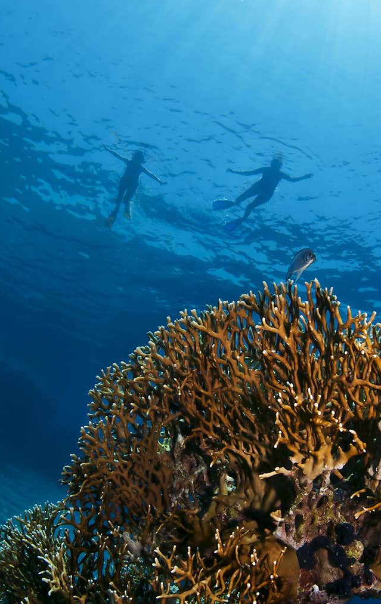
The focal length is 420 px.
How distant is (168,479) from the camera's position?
4.31 metres

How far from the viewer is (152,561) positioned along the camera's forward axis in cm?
401

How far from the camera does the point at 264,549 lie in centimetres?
346

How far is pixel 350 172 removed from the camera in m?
19.1

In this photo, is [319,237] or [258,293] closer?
[258,293]

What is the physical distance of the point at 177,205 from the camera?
76.5 feet

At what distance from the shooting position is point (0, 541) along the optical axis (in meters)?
5.63

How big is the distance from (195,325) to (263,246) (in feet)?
64.7

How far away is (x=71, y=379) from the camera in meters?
38.1

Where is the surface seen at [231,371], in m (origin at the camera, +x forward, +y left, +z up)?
(4.14, -0.40, -0.69)

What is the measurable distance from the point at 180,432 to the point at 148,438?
380mm

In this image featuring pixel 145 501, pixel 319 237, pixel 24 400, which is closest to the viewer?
pixel 145 501

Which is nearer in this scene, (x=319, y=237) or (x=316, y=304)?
(x=316, y=304)

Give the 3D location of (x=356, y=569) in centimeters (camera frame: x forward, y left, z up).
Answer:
(358, -146, -234)

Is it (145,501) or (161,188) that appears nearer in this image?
(145,501)

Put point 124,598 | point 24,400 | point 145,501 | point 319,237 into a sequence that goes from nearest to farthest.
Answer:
point 124,598 < point 145,501 < point 319,237 < point 24,400

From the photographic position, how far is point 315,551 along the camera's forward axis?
148 inches

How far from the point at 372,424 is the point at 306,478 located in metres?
0.74

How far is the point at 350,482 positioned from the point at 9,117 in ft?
80.6

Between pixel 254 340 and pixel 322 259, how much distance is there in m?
20.0

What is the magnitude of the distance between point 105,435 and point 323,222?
63.6ft

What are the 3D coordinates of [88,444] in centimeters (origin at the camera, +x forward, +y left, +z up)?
(437, 106, -149)

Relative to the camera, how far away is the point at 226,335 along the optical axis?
4.31 m
